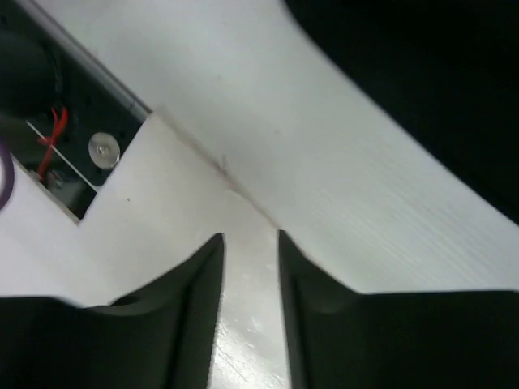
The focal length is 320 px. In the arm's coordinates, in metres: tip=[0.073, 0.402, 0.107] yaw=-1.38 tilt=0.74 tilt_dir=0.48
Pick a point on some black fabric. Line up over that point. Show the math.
Black fabric: at (436, 61)
Going straight down, the gripper lands at: (284, 204)
Gap right in the picture ≈ 0.093 m
Gap up in the picture ≈ 0.090 m
Picture right, in the arm's axes = (cos(yaw), sin(yaw)) = (cos(-1.38), sin(-1.38)) = (0.190, -0.982)
Picture up, in the arm's axes = (-sin(yaw), cos(yaw)) = (0.982, 0.190)
Move = gap right × picture right + gap up × picture up = 0.093 × (0.190, -0.982) + 0.090 × (0.982, 0.190) = (0.106, -0.074) m
Goal = tip + move = (0.073, 0.402) + (0.106, -0.074) = (0.179, 0.328) m
Distance to move = √(0.106² + (-0.074)²) = 0.129 m
Lined up before moving (within 0.02 m)? 0.129 ≥ 0.02, so no
